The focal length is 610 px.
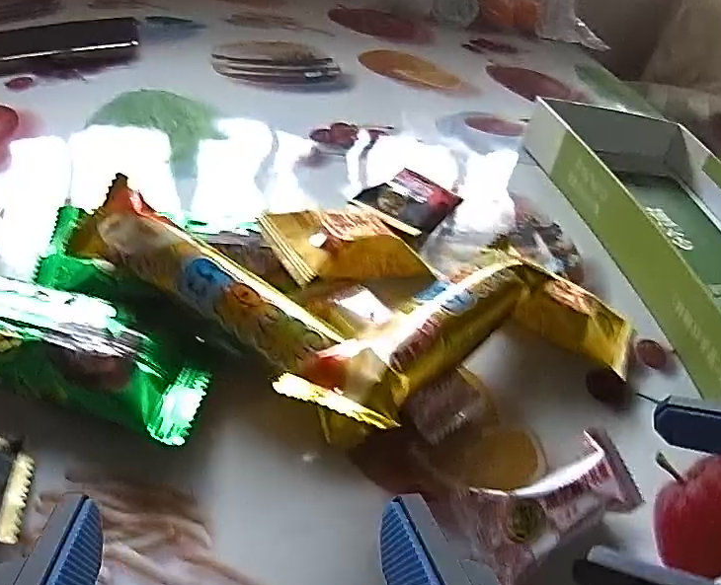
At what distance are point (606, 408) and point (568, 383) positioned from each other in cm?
2.0

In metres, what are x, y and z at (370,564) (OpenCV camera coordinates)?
(0.006, 0.082, 0.172)

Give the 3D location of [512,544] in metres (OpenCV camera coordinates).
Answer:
(0.049, 0.075, 0.172)

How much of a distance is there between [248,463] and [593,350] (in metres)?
0.148

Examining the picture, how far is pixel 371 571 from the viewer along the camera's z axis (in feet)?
0.561

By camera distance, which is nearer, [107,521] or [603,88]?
[107,521]

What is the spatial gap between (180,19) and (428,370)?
0.419 m

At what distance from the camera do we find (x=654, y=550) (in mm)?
196

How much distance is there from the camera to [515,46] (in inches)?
22.49

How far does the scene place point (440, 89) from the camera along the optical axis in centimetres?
43.8

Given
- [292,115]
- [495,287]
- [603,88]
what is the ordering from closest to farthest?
[495,287] → [292,115] → [603,88]

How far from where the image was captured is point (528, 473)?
20.8 centimetres

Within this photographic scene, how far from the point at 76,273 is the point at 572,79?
0.486m

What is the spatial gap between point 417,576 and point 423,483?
10.3cm

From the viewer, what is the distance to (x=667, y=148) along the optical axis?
0.427 m

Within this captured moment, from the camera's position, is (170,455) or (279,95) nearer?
(170,455)

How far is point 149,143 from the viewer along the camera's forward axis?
31.2 cm

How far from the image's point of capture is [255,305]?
200 mm

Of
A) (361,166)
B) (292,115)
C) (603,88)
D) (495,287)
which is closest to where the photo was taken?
(495,287)

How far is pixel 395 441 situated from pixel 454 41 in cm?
44.7

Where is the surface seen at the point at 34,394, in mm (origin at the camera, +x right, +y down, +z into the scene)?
(-110, 34, 183)

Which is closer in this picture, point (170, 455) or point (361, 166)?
point (170, 455)

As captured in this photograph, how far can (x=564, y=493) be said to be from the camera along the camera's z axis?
0.181 m
